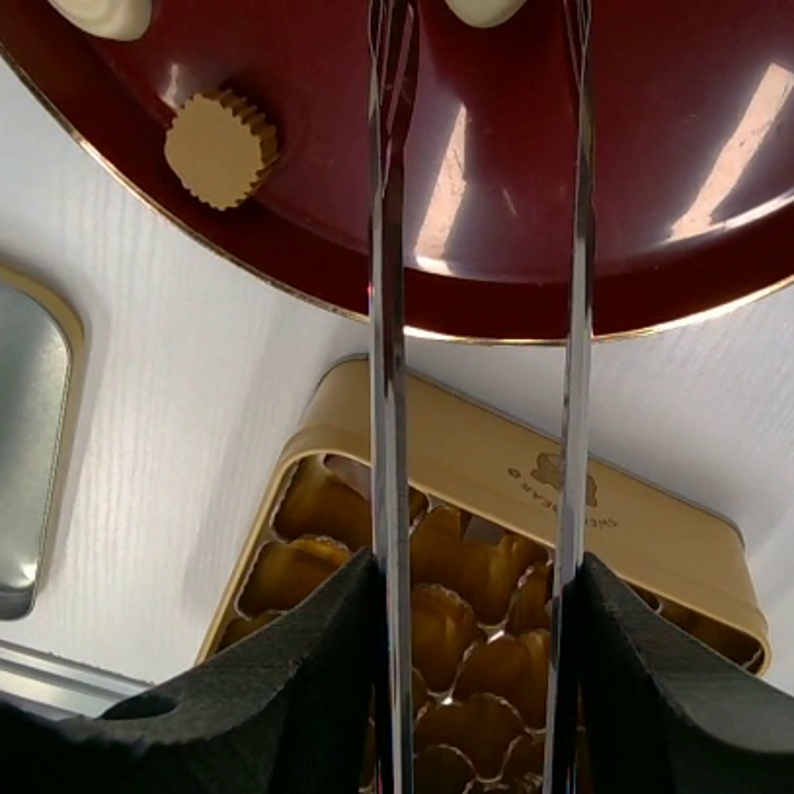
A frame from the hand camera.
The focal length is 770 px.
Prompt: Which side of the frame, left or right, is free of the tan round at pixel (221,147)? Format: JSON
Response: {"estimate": "right"}

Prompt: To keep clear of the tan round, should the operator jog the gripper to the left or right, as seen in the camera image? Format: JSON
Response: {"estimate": "right"}

